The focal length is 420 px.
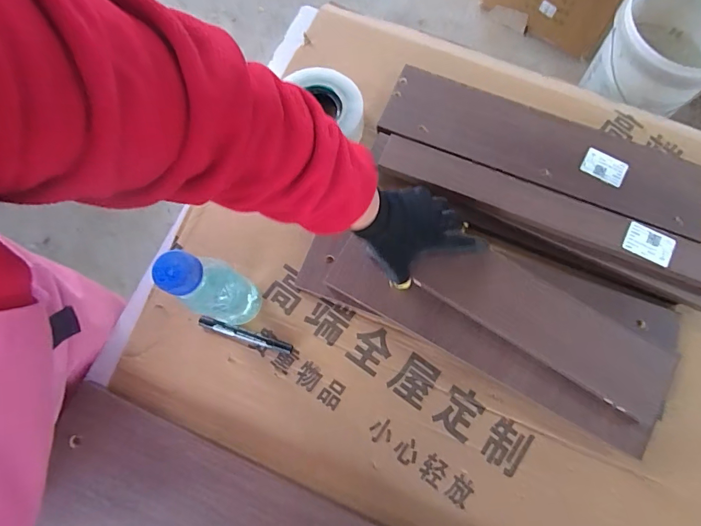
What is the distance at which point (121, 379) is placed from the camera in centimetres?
56.5

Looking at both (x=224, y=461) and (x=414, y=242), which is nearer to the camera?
(x=414, y=242)

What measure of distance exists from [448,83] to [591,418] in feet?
1.652

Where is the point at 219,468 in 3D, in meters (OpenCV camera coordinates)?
(-0.155, 0.246, 0.514)

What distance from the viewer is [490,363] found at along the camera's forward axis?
50.9cm

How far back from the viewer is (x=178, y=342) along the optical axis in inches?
22.56

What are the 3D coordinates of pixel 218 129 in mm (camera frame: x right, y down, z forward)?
(-76, -78, 249)

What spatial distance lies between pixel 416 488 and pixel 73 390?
1.476 ft

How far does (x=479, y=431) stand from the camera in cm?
51.4

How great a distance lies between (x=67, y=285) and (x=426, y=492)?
0.497 m

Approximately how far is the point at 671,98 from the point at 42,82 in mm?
1338

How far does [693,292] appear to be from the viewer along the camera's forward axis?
1.628 feet

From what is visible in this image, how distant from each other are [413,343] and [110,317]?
0.402 metres

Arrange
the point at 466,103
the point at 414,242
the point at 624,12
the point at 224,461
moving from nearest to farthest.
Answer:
the point at 414,242
the point at 224,461
the point at 466,103
the point at 624,12

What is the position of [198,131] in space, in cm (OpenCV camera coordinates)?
(-8.5, -7.4, 24.3)

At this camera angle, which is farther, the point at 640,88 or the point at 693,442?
the point at 640,88

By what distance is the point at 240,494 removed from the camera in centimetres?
50.4

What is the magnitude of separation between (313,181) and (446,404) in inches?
13.64

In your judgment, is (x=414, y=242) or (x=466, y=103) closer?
(x=414, y=242)

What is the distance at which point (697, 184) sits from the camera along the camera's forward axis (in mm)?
560

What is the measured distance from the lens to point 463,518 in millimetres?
488

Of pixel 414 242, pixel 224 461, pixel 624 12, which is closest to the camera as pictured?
pixel 414 242

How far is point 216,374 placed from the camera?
55.5 cm
